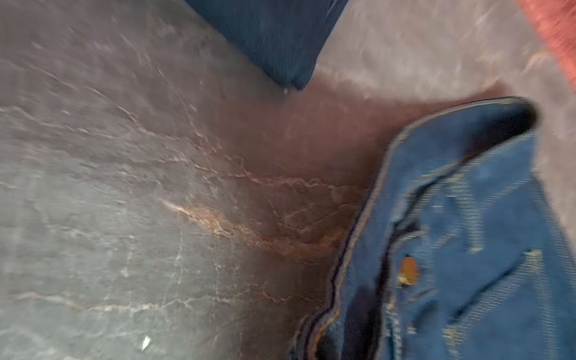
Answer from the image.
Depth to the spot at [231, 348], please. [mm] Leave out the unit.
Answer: 192
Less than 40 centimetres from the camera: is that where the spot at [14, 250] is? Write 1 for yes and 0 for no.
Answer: 1
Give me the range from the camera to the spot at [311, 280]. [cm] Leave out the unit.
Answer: 21.2
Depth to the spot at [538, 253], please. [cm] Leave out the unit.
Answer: 26.9
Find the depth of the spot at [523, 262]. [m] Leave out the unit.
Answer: 0.261
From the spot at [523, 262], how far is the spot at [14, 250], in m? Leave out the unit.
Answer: 0.334
